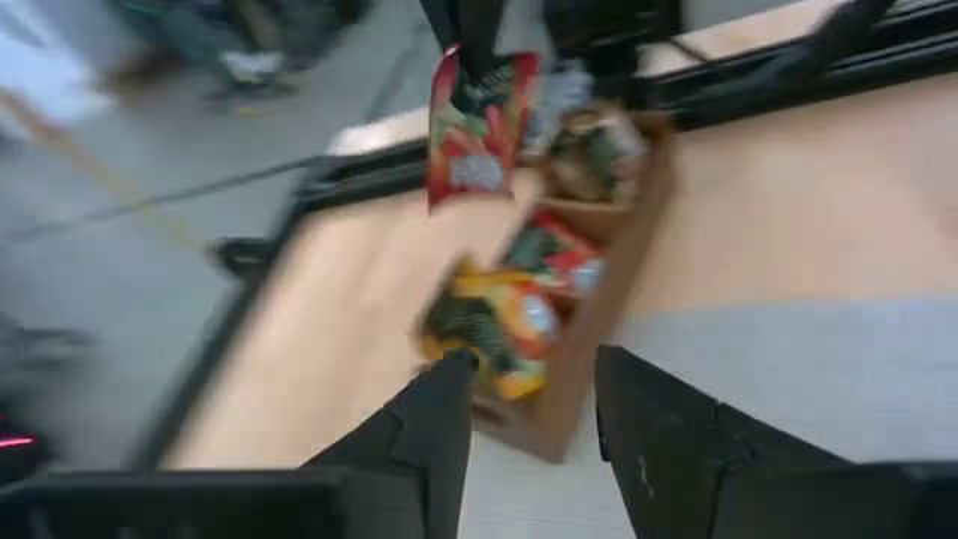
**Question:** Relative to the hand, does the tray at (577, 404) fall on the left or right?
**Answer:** For the tray at (577, 404), it's right.

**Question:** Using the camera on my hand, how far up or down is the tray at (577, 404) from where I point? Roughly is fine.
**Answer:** Moving 11 cm down aligns it.

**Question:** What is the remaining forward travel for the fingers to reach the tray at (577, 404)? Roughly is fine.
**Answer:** Around 14 cm forward.

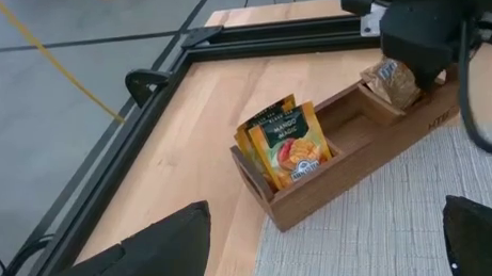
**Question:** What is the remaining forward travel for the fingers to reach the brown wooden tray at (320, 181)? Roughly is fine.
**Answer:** Around 19 cm forward.

